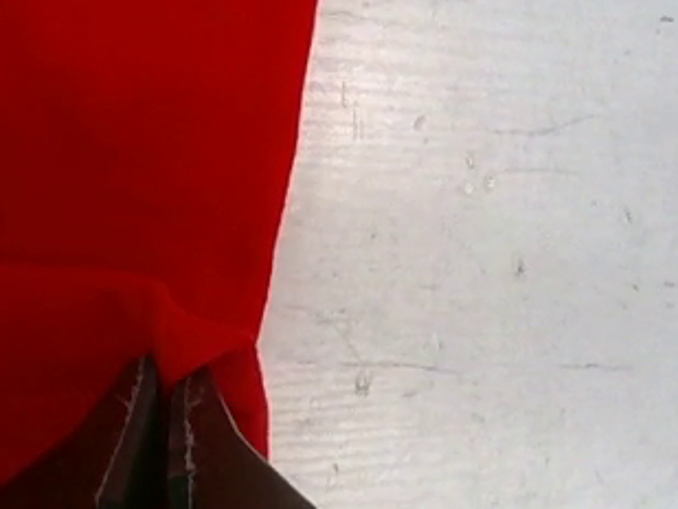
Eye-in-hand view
Pixel x=253, y=323 lies at roughly 19 centimetres from the camera.
The distance from the camera to pixel x=137, y=163 is 17 centimetres.
Straight-line distance, pixel x=565, y=336 to pixel x=468, y=435: 3 centimetres.
The estimated depth of pixel x=633, y=494 from the camera is 24 centimetres.
The real-world distance between pixel x=253, y=323 and pixel x=409, y=492 is approximately 6 centimetres.
The camera sees pixel x=468, y=435 at a depth of 22 centimetres.
